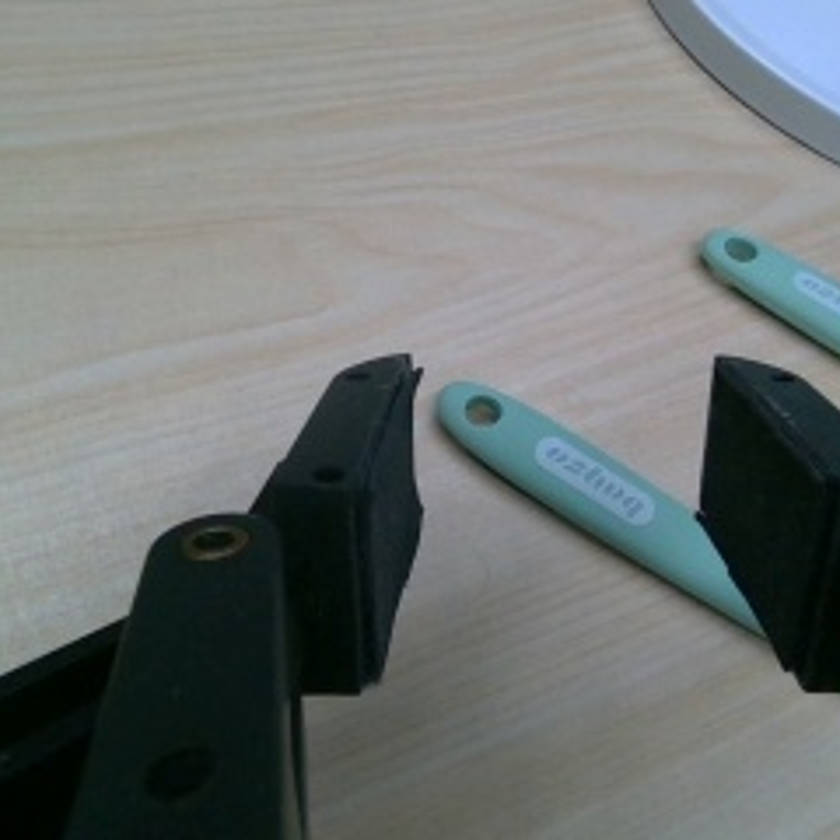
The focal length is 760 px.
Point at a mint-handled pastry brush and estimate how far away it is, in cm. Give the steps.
Pixel: (568, 474)
Edges: (588, 535), (630, 470)
Span in pixels = √((630 - 588)² + (535 - 470)²) = 77 px
Real span ≈ 1.4 cm
Depth = focal length × real span / span in pixels = 760 × 1.4 / 77 = 13.8 cm
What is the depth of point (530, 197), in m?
0.184
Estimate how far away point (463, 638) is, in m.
0.127
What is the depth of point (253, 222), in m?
0.164
